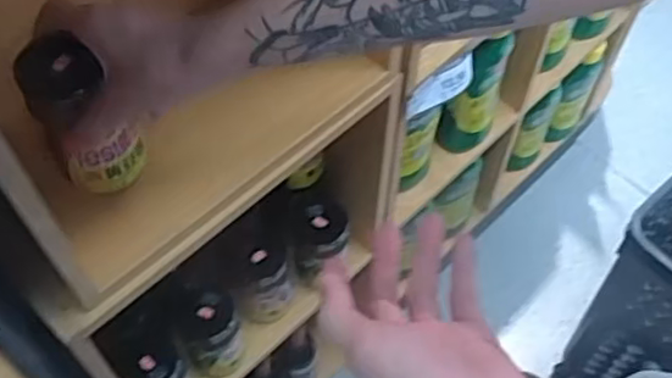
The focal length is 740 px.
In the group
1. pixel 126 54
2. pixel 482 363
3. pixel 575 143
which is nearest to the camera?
pixel 482 363

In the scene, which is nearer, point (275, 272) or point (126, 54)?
point (126, 54)

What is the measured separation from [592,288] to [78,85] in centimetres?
111.5

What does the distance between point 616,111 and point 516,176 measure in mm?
358

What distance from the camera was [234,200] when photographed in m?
0.64

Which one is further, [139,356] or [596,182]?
[596,182]

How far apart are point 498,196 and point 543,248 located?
0.14m

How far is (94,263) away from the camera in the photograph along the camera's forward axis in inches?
22.98

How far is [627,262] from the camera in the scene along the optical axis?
0.92 m

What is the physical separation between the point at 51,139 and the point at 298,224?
0.38 meters

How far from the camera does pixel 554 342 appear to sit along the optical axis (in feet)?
4.33

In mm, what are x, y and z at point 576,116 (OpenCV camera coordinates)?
(463, -139, 1425)

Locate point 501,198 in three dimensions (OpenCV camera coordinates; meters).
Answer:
(0.319, 0.018, 1.420)

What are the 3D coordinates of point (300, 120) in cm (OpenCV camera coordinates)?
(-3.1, -6.1, 66.6)

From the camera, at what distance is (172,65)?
19.08 inches

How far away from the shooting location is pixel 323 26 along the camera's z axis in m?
0.43

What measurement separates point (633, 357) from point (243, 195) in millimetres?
662

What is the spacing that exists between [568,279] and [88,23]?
1116mm

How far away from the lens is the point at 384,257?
17.79 inches

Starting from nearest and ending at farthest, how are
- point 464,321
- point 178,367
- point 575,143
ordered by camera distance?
1. point 464,321
2. point 178,367
3. point 575,143

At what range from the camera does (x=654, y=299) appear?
0.91 meters

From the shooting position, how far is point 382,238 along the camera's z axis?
1.513ft

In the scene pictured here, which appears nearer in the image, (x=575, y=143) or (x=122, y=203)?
(x=122, y=203)
